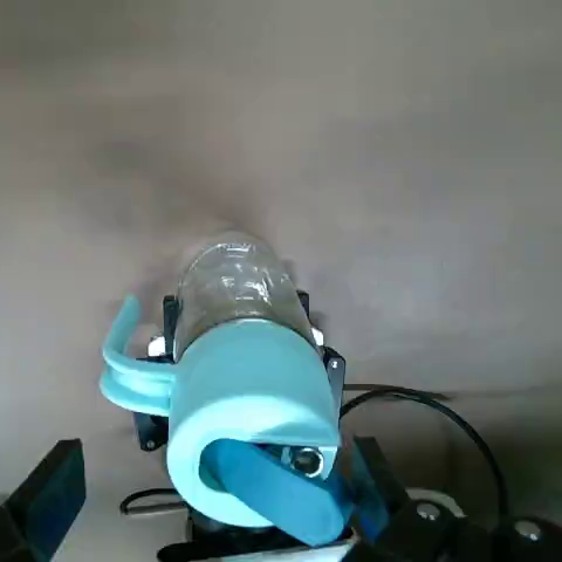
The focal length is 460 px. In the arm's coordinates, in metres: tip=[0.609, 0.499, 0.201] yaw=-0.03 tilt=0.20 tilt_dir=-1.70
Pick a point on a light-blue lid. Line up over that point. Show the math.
Light-blue lid: at (249, 410)
Going straight down, the gripper lands at: (220, 441)
Error right in the image ≈ 0.010 m
Error up in the image ≈ 0.024 m
Image right, in the arm's axes = (cos(yaw), sin(yaw)) = (cos(-0.03), sin(-0.03)) = (1.000, -0.030)
Image up, in the arm's axes = (-sin(yaw), cos(yaw)) = (0.030, 1.000)
Move = error right * image right + error up * image up = 0.010 * (1.000, -0.030) + 0.024 * (0.030, 1.000) = (0.011, 0.024) m
Goal = tip + move = (0.609, 0.499) + (0.011, 0.024) = (0.620, 0.523) m
Distance to move = sqrt(0.011^2 + 0.024^2) = 0.026 m
Lined up before the move (within 0.02 m)? 0.026 >= 0.02, so no
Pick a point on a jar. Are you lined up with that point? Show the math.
Jar: at (234, 280)
Going straight down, the gripper lands at: (220, 441)
Error right in the image ≈ 0.002 m
Error up in the image ≈ 0.031 m
Image right, in the arm's axes = (cos(yaw), sin(yaw)) = (cos(-0.03), sin(-0.03)) = (1.000, -0.030)
Image up, in the arm's axes = (-sin(yaw), cos(yaw)) = (0.030, 1.000)
Move = error right * image right + error up * image up = 0.002 * (1.000, -0.030) + 0.031 * (0.030, 1.000) = (0.003, 0.031) m
Goal = tip + move = (0.609, 0.499) + (0.003, 0.031) = (0.612, 0.530) m
Distance to move = sqrt(0.003^2 + 0.031^2) = 0.031 m
Lined up (within 0.02 m)? 0.031 >= 0.02, so no
